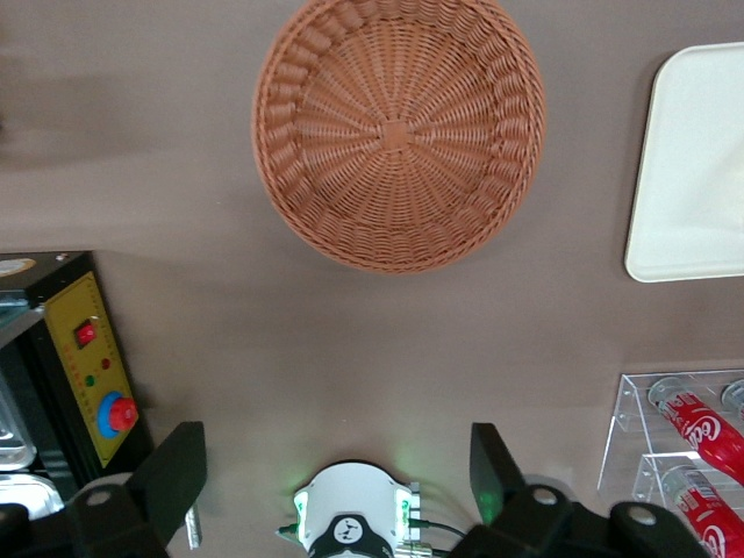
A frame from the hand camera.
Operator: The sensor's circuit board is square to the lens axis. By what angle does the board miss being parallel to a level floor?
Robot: 23 deg
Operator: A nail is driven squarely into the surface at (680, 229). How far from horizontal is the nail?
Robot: 89 deg
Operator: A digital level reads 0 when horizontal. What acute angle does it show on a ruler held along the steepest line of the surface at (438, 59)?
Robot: 2 deg
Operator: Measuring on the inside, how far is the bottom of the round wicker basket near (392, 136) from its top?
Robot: 0.045 m
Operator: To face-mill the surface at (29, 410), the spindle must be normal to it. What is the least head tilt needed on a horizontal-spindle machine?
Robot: 87 deg
